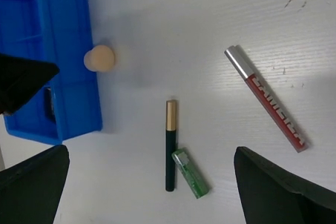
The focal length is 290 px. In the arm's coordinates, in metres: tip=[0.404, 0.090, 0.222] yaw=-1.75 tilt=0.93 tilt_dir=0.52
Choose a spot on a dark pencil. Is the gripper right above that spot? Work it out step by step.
Dark pencil: pixel (170, 147)
Going straight down, the gripper lands at: (285, 101)
Offset right in the image ≈ -0.143 m
Offset up in the image ≈ -0.078 m
Image right, in the arm's axes = (cos(yaw), sin(yaw)) = (cos(-1.75), sin(-1.75)) = (-0.178, -0.984)
Image up, in the arm's axes = (-sin(yaw), cos(yaw)) = (0.984, -0.178)
Move = offset right · image right + offset up · image up = -0.143 · (-0.178, -0.984) + (-0.078) · (0.984, -0.178) = (-0.051, 0.155) m
New position = tip + move = (0.404, 0.090) + (-0.051, 0.155) = (0.353, 0.245) m
Distance to move = √((-0.051)² + 0.155²) = 0.163 m
Lined up (within 0.02 m)? 0.163 ≥ 0.02, so no
